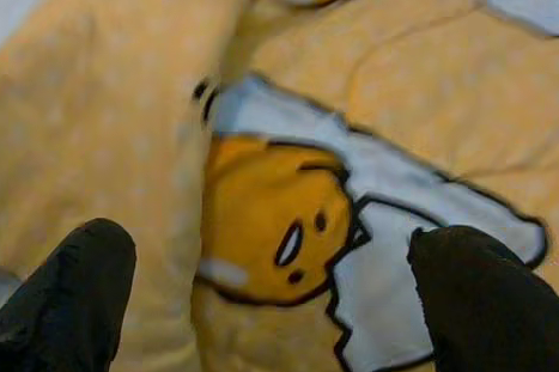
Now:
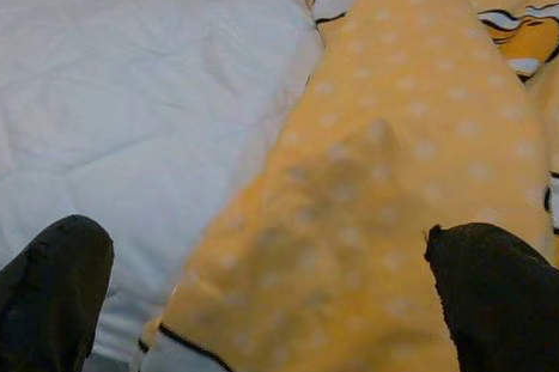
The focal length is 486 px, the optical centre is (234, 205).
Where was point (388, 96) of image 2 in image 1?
out of view
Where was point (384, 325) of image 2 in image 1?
[61, 195]
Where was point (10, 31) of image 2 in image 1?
out of view
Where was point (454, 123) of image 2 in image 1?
[151, 19]
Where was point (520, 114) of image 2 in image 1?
[212, 17]
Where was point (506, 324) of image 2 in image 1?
on the gripper
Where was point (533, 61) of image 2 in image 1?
out of view
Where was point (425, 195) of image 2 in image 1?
[108, 80]
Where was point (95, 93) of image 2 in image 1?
out of view
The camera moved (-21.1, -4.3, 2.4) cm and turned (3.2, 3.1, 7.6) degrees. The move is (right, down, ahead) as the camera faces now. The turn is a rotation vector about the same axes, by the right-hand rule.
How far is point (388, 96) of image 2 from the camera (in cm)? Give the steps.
Match in image 1: out of view, so can't triangulate
Depth by eye ≈ 30.3 cm
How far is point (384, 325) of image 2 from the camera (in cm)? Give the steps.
Match in image 1: (61, 195)
Lens distortion: small
Corrected for the turn = (61, 195) rotated by (-3.2, -3.1, -7.6) degrees = (33, 247)
Disparity in x = 33 - 384 = -351 px
Pixels from centre = 33 - 234 = -201 px
Depth = (focal length · move right - pixels from centre · move ahead) / disparity = (486 · (-21.1) - (-201) · 2.4) / (-351) = (-10254.6 - (-482.4)) / (-351) = -9772.2 / (-351) = 27.8 cm
